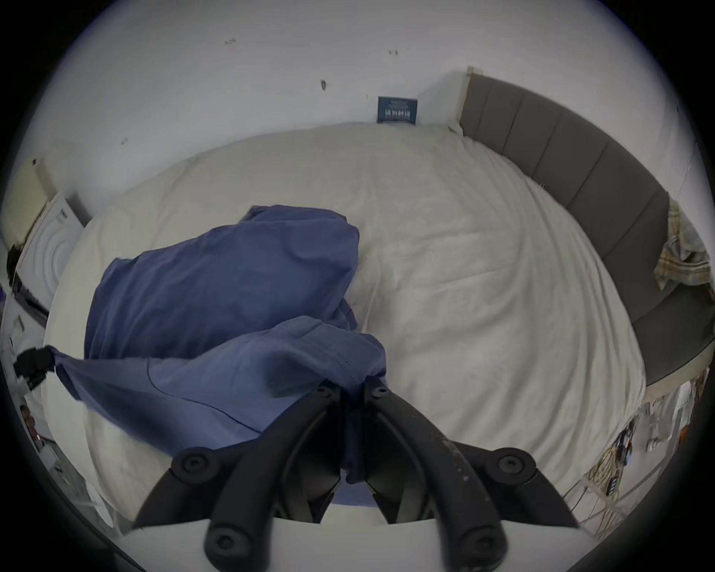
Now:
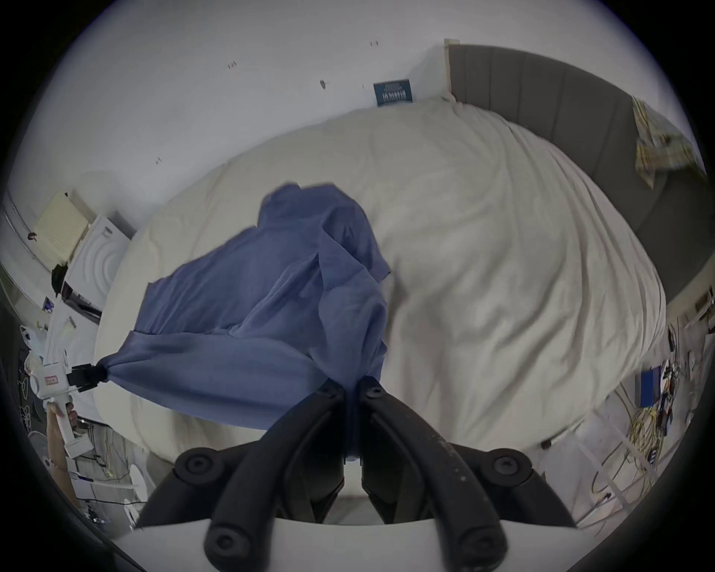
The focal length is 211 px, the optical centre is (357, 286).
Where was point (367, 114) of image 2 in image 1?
[365, 129]
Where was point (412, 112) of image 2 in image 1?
[417, 139]
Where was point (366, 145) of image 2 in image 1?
[366, 173]
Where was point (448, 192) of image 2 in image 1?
[470, 271]
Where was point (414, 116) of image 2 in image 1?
[420, 144]
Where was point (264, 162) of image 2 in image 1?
[235, 168]
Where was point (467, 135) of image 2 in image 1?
[484, 185]
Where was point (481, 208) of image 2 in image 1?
[505, 301]
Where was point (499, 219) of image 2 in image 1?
[522, 318]
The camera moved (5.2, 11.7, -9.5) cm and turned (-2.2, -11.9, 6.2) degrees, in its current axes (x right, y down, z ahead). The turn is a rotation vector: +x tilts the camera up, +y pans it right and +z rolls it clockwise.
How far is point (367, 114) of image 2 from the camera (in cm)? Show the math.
In image 1: (365, 129)
Lens distortion: too large to triangulate
Depth ≈ 67.3 cm
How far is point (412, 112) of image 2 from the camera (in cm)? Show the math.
In image 1: (417, 139)
Lens distortion: too large to triangulate
Depth ≈ 59.3 cm
